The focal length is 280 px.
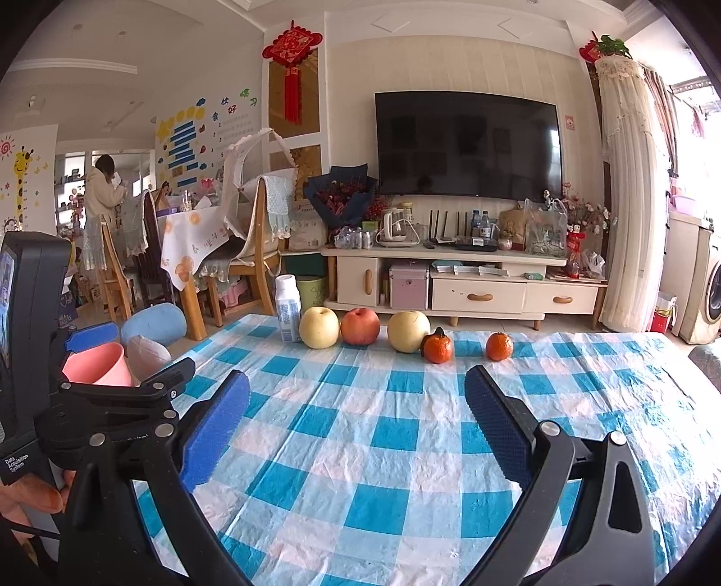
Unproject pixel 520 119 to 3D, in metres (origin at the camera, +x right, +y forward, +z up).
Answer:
(1.022, 1.238, 1.090)

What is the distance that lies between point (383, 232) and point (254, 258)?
0.75 m

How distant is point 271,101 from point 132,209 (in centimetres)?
125.0

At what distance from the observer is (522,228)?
4.643ft

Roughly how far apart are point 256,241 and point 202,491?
1.39 meters

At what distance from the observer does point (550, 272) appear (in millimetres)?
1329

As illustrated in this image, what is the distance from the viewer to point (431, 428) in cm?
31.5

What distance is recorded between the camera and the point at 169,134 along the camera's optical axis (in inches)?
77.39

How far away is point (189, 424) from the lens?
7.0 cm

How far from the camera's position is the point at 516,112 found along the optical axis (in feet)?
4.03

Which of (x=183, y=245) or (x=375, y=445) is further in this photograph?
(x=183, y=245)

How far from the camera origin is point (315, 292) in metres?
1.74

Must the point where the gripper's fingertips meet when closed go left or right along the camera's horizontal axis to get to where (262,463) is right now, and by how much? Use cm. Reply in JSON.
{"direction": "left", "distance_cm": 11.0}

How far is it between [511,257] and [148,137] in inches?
197.83

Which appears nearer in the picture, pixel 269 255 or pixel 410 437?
pixel 410 437

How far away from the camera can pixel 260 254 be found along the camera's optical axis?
1469 mm

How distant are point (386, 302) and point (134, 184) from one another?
5189mm

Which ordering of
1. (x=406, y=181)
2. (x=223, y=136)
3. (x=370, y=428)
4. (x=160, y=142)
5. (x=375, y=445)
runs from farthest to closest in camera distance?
(x=160, y=142) → (x=223, y=136) → (x=406, y=181) → (x=370, y=428) → (x=375, y=445)

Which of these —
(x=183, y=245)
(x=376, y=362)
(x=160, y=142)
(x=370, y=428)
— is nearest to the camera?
(x=370, y=428)

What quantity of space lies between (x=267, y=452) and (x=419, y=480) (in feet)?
0.59

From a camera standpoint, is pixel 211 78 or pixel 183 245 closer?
pixel 183 245

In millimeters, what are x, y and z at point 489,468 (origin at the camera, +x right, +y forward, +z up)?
(150, 238, -195)

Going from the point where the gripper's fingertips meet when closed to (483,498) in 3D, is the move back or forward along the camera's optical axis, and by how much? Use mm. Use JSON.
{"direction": "forward", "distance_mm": 73}

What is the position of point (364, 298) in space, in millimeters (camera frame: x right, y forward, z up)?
(50, 1607, -22)

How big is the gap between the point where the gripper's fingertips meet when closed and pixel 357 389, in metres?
0.30

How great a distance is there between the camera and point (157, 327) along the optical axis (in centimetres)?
70.4

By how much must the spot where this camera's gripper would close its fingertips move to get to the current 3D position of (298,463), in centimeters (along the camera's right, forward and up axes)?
(-6.7, 14.0, -15.7)
